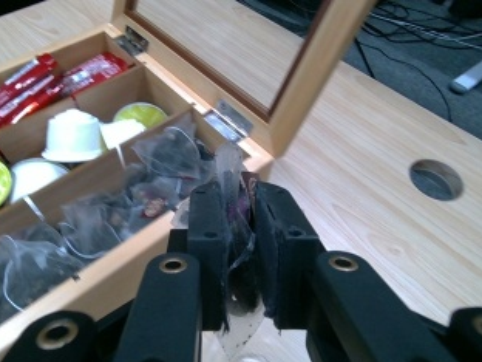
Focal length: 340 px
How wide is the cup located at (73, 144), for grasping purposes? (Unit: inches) 1.5 in
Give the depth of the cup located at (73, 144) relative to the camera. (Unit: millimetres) It's 252 mm away.
